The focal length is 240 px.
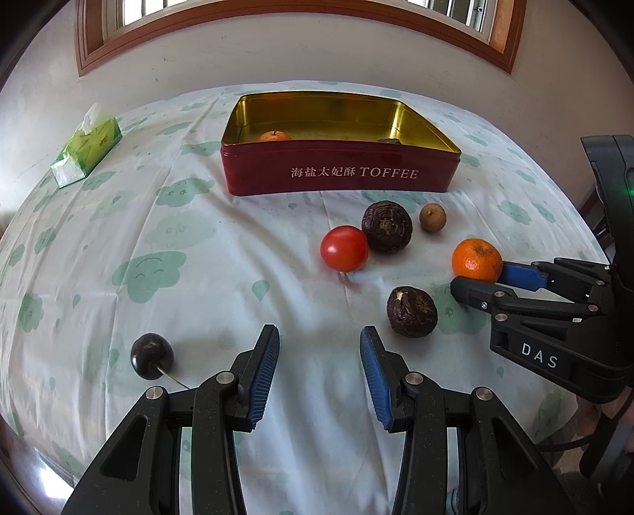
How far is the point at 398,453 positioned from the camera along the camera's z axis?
0.325ft

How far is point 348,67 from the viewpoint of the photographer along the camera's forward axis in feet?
1.771

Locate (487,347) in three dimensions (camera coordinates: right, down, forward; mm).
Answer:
(121, 57, 138)

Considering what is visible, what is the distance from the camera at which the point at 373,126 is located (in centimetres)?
32.6

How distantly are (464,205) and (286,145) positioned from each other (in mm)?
195

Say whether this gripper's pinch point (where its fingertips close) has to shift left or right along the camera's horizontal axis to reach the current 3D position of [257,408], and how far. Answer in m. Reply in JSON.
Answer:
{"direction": "left", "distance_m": 0.021}

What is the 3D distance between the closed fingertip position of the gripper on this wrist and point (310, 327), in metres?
0.011

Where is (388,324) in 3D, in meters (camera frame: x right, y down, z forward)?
(0.043, 0.035, 0.146)

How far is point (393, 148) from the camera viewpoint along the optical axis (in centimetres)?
18.7

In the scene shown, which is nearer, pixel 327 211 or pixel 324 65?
pixel 327 211

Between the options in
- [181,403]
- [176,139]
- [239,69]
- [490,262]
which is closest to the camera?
[181,403]

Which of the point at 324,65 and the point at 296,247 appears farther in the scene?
the point at 324,65

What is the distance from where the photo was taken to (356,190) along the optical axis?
22.2cm

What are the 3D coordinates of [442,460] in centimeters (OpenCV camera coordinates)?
(3.1, 4.8, 4.0)

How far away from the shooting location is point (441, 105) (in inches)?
20.06

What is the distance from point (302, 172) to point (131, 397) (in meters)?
0.214

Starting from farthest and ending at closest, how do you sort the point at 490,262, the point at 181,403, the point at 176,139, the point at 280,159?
the point at 176,139, the point at 280,159, the point at 490,262, the point at 181,403

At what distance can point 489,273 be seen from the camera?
140 mm

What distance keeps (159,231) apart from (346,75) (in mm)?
706

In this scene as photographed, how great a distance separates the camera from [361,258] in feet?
0.503

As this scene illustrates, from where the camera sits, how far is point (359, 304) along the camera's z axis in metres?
0.152

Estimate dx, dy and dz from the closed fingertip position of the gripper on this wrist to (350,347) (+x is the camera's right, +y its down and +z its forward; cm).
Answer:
(1.8, 1.1, 0.5)

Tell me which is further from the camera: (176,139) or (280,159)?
(176,139)

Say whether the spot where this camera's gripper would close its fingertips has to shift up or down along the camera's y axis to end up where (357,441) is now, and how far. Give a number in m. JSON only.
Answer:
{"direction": "down", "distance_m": 0.057}

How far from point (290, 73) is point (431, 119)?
43.4cm

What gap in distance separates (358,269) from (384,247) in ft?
0.090

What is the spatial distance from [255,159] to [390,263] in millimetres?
134
